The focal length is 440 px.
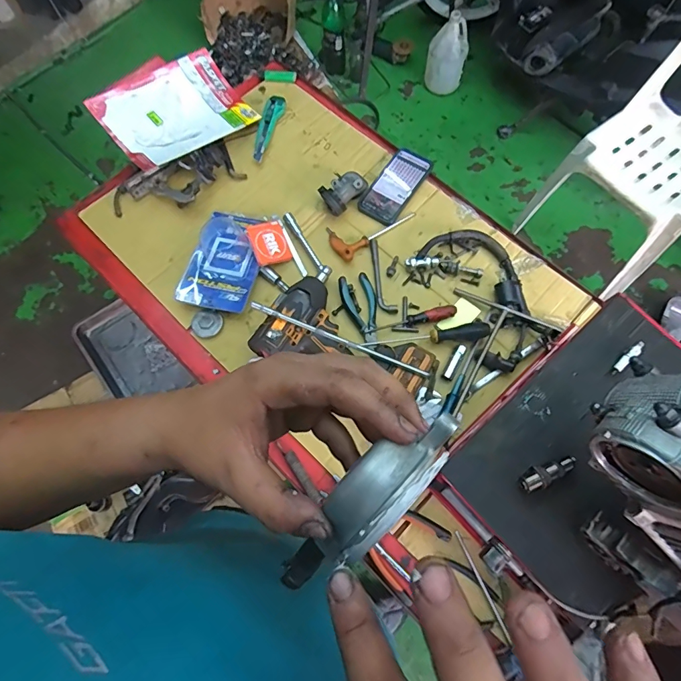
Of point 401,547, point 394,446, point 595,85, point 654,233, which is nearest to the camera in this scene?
point 394,446

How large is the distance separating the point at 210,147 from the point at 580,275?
1342 millimetres

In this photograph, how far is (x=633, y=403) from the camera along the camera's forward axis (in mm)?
376

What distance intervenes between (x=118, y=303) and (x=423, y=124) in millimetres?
1423

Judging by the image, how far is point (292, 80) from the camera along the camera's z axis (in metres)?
0.986

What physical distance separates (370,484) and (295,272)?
63.8 centimetres

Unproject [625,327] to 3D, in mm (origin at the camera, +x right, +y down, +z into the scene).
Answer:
(384, -18, 589)

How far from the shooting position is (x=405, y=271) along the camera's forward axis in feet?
2.640

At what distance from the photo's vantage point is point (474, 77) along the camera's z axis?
6.163 ft

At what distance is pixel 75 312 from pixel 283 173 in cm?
112.5

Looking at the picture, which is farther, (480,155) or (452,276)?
(480,155)

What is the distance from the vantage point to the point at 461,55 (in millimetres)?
1771

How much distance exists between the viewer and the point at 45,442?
28.3 cm

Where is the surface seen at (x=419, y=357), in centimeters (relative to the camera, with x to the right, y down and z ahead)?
(11.9, 2.6, 65.9)

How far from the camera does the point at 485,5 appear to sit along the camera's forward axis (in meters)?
1.901

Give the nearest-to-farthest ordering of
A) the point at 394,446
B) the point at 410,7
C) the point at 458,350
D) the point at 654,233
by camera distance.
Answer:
the point at 394,446 < the point at 458,350 < the point at 654,233 < the point at 410,7

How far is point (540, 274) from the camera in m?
0.786

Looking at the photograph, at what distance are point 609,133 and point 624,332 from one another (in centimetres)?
102.4

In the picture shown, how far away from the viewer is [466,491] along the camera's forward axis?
1.829 feet

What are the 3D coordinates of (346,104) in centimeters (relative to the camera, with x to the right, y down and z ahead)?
(2.5, -103.0, 190.9)

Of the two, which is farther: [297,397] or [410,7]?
[410,7]

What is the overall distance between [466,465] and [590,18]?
6.303 feet

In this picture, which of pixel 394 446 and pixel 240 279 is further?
pixel 240 279
